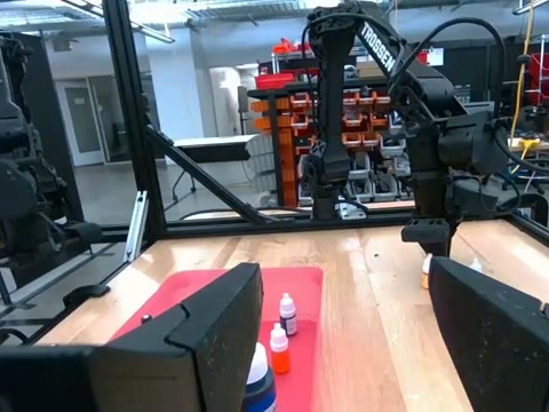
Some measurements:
What depth does the camera see pixel (x=355, y=362) at? In millimetres, please. No need to be exact. Answer: 360 mm.
Would you say pixel (x=302, y=236) sits under 370 mm away from the camera? (Y/N) Answer: N.
Nearer to camera: pixel (x=197, y=26), or pixel (x=272, y=288)? Answer: Pixel (x=272, y=288).
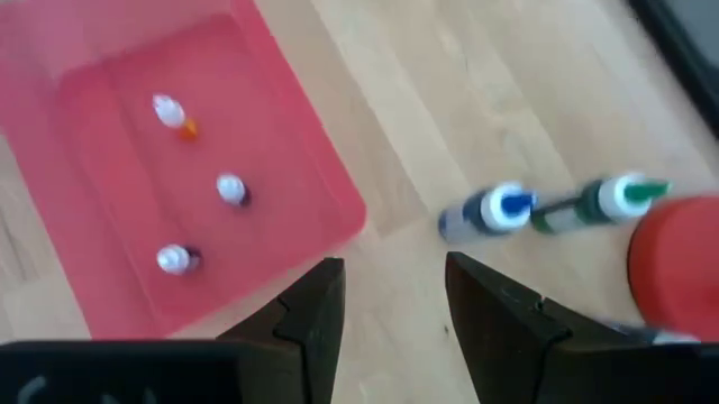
What depth does the camera see pixel (x=265, y=249) at? In millimetres, please. No need to be exact. Answer: 294 mm.
Would you say pixel (x=381, y=90) sits under 680 mm away from the camera? (Y/N) Answer: Y.
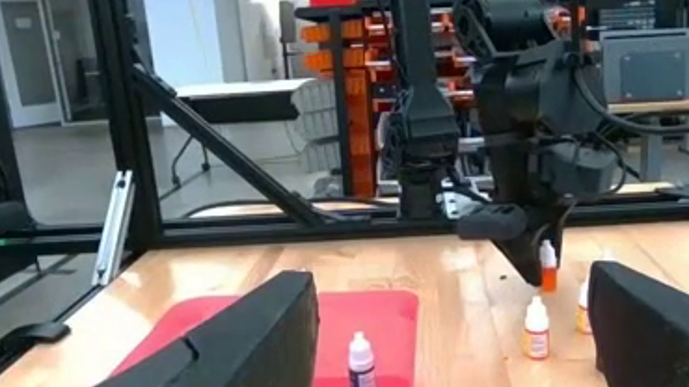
What depth does the camera see pixel (x=617, y=386) at? In millimetres, please. No need to be exact. Answer: 91 mm.
Would you say pixel (x=244, y=315) sits under 160 mm away from the camera? (Y/N) Answer: Y.
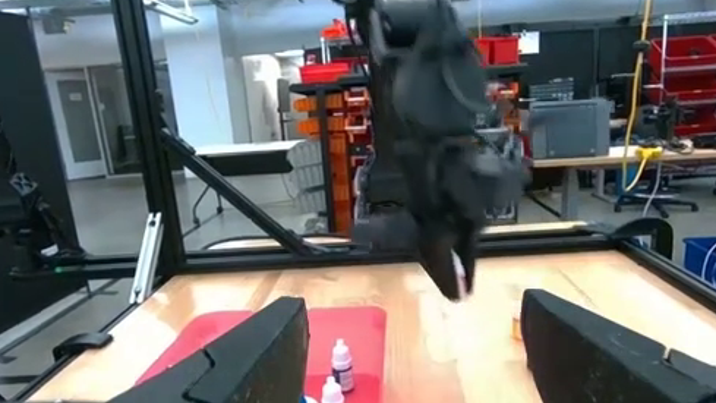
What depth does the camera see pixel (x=60, y=93) at? In millimetres, please. No need to be exact. Answer: 4385 mm.
Would you say pixel (x=265, y=72) sits under 2800 mm away from the camera? (Y/N) Answer: N.
